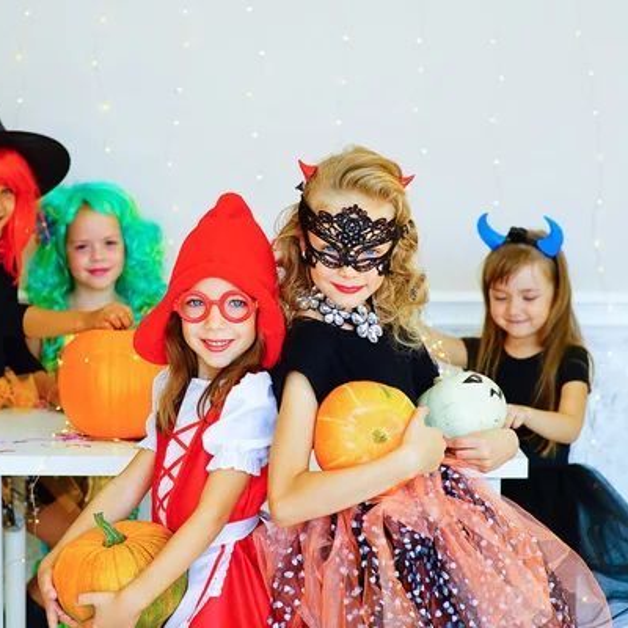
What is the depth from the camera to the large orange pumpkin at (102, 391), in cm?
258.8
